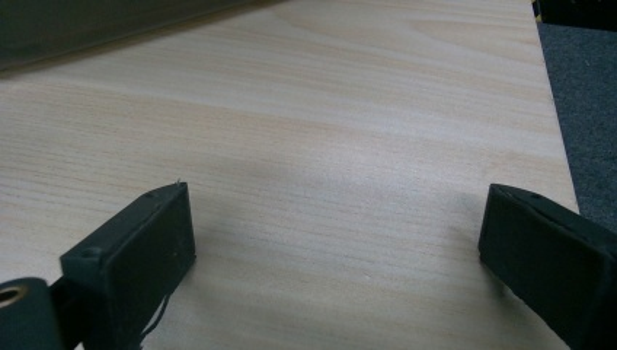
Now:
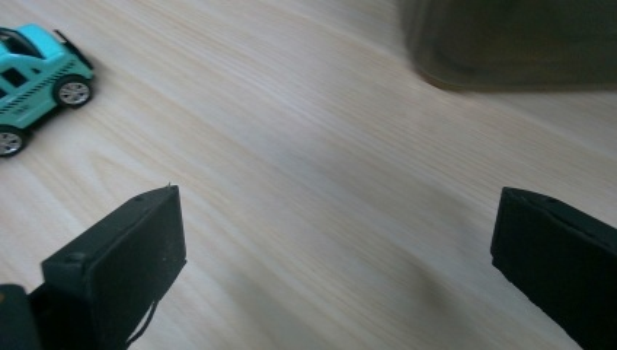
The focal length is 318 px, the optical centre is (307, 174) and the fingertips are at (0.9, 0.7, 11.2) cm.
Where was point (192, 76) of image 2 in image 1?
out of view
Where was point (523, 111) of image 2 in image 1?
[77, 78]
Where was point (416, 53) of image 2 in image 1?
out of view
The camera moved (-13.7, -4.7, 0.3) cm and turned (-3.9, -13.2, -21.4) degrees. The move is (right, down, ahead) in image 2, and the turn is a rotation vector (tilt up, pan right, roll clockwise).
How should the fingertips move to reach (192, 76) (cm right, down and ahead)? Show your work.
Match in image 1: out of view, so can't triangulate
Depth by eye ≈ 16.0 cm
Right of the camera = (x − centre x) × depth / focal length = (192 − 307) × 16.0 / 318 = -5.8 cm
Down from the camera = (y − centre y) × depth / focal length = (76 − 174) × 16.0 / 318 = -4.9 cm
From the fingertips = (right, down, depth) − fingertips = (-5.8, -4.9, 16.0) − (0.9, 0.7, 11.2) = (-6.7, -5.6, 4.8) cm
Between the fingers? no
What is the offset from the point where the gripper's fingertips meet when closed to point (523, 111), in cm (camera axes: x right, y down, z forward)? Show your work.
Match in image 1: (77, 78)
Lens distortion: small
Corrected for the turn = (77, 78) rotated by (3.9, 13.2, 21.4) degrees = (216, 8)
Disparity in x = 216 − 523 = -307 px
Pixels from centre = 216 − 307 = -91 px
Depth = (focal length × move right − pixels from centre × move ahead) / disparity = (318 × (-13.7) − (-91) × 0.3) / (-307) = (-4356.6 − (-27.3)) / (-307) = -4329.3 / (-307) = 14.1 cm
Right of the camera = (x − centre x) × depth / focal length = (523 − 307) × 14.1 / 318 = 9.6 cm
Down from the camera = (y − centre y) × depth / focal length = (111 − 174) × 14.1 / 318 = -2.8 cm
From the fingertips = (right, down, depth) − fingertips = (9.6, -2.8, 14.1) − (0.9, 0.7, 11.2) = (8.7, -3.5, 2.9) cm
Between the fingers? no
